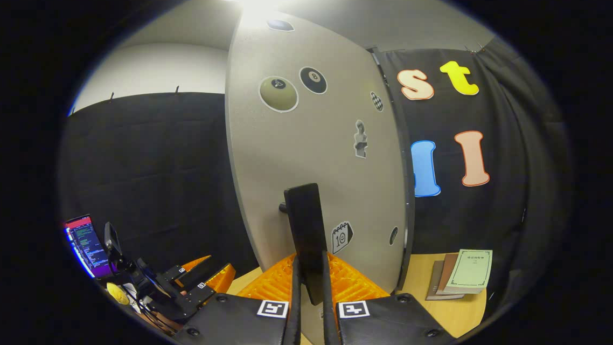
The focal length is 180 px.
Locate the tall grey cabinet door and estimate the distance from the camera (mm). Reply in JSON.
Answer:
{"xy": [312, 145], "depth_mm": 170}

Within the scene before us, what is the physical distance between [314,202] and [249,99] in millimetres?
114

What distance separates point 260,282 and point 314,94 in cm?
20.7

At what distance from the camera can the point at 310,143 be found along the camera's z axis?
169 millimetres

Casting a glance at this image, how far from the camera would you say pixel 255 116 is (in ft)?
0.444

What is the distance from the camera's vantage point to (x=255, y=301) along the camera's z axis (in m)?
0.058

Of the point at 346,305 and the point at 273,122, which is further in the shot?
the point at 273,122

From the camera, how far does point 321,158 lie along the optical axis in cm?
17.6

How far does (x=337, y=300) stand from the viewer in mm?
67

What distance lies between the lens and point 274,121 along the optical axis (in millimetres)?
147

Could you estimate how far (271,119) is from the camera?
14.5cm

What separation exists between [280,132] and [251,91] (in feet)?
0.171

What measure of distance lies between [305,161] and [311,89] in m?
0.099

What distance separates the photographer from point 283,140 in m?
0.151

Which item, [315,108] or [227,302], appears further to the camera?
[315,108]

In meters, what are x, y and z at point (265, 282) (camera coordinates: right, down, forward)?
(-0.027, 0.078, 0.086)

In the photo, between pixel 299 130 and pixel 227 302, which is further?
pixel 299 130

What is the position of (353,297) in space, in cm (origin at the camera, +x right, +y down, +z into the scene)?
(2.6, 7.9, 6.9)
